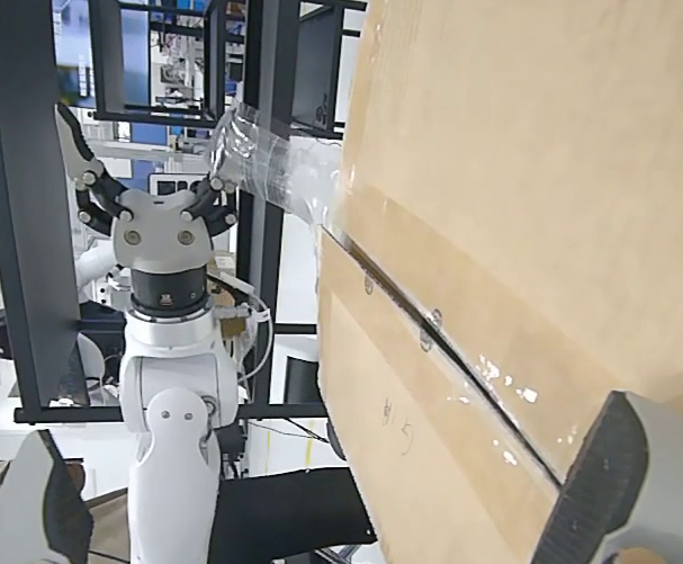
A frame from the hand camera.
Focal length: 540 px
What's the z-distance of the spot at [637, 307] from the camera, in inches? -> It's roughly 4.4 in from the lens.
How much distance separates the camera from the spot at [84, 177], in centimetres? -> That's 41.1 cm.
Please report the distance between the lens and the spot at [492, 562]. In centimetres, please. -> Maybe 14.9 cm.
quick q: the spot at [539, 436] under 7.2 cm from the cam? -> Nope.
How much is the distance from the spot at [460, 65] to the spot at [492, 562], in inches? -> That's roughly 6.3 in.
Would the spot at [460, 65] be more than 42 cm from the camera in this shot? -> Nope.
